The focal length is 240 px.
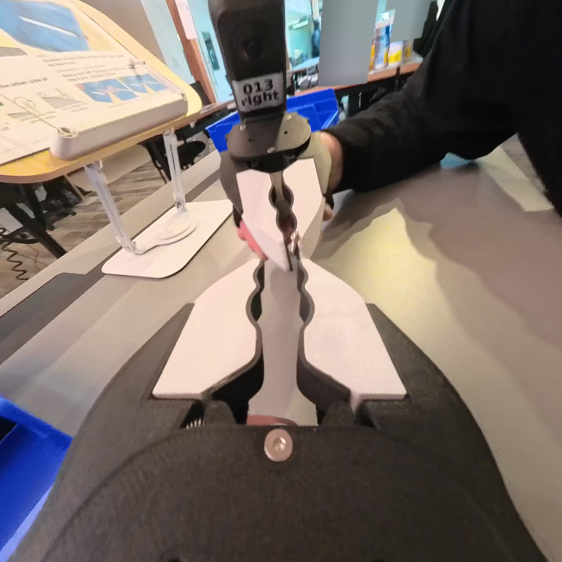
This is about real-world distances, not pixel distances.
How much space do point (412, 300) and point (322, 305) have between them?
160 millimetres

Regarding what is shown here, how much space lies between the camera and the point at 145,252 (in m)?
0.393

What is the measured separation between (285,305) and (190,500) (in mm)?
205

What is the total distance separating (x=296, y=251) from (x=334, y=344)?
0.095 meters

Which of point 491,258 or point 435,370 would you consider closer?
point 435,370

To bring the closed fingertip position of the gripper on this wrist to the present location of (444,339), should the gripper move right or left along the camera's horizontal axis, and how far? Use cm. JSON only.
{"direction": "right", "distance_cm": 12.7}

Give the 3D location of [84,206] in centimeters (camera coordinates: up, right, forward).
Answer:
(115.9, -304.5, 365.3)

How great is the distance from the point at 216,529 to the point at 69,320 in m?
0.383

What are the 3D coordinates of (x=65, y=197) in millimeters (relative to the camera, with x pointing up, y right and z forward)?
(1280, -3303, 3613)

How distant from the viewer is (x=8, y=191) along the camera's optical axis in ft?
3.857

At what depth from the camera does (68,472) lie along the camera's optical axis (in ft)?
0.158

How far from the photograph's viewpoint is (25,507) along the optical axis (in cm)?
16.2

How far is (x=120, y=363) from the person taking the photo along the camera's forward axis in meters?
0.238

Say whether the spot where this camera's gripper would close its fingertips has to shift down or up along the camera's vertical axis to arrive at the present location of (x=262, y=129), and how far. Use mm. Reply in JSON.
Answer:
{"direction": "up", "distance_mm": 120}

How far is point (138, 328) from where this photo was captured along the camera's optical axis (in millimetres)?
269

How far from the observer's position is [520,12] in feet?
0.690

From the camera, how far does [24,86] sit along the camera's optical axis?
24.7 centimetres

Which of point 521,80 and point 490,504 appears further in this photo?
point 521,80

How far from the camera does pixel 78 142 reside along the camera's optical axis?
0.783ft

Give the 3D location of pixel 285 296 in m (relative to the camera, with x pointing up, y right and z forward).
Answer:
(-0.017, 0.005, 0.254)

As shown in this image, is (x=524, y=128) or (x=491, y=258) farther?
(x=524, y=128)

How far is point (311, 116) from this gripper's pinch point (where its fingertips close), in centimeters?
49.1

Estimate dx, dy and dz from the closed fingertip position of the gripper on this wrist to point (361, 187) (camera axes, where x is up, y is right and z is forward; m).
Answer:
(0.136, 0.126, 0.227)

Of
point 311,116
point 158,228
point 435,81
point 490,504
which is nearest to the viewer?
point 490,504

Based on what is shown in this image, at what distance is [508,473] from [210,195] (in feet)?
1.869

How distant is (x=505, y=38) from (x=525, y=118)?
78 mm

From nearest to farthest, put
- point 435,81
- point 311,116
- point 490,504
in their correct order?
point 490,504, point 435,81, point 311,116
